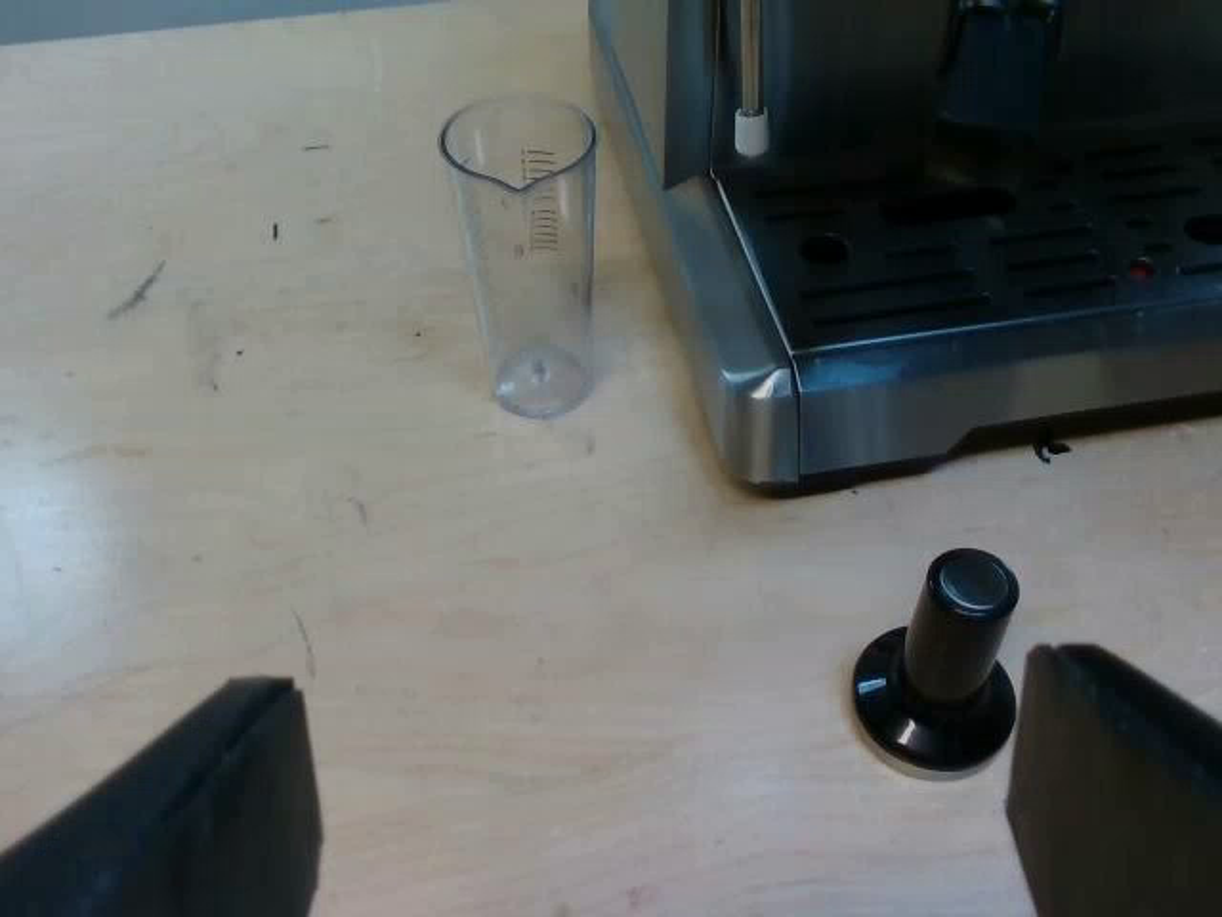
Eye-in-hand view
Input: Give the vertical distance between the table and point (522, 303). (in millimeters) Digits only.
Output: 61
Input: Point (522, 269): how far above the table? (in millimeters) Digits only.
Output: 77
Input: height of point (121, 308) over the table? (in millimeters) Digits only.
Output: 0
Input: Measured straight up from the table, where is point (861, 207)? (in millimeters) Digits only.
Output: 56
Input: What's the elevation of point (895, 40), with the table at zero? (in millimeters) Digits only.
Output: 106
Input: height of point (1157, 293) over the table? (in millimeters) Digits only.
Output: 56
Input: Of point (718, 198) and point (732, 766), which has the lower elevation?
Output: point (732, 766)
